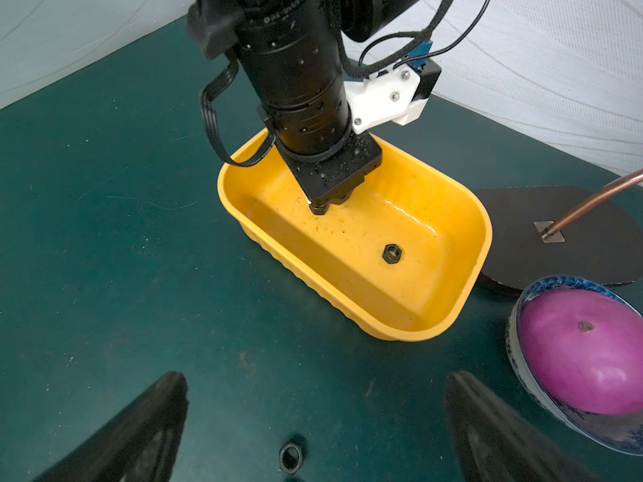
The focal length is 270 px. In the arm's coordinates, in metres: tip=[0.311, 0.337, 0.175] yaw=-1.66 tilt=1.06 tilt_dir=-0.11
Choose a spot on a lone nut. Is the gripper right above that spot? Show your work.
Lone nut: at (290, 458)
Going straight down, the gripper lands at: (305, 414)
Error right in the image ≈ -0.012 m
Error up in the image ≈ -0.028 m
Image right, in the arm's axes = (cos(yaw), sin(yaw)) = (cos(-1.66), sin(-1.66)) = (-0.089, -0.996)
Image up, in the arm's axes = (-sin(yaw), cos(yaw)) = (0.996, -0.089)
Move = error right * image right + error up * image up = -0.012 * (-0.089, -0.996) + (-0.028) * (0.996, -0.089) = (-0.027, 0.014) m
Goal = tip + move = (0.311, 0.337) + (-0.027, 0.014) = (0.284, 0.351) m
Distance to move = sqrt((-0.027)^2 + 0.014^2) = 0.030 m
Lined up (within 0.02 m)? 0.030 >= 0.02, so no
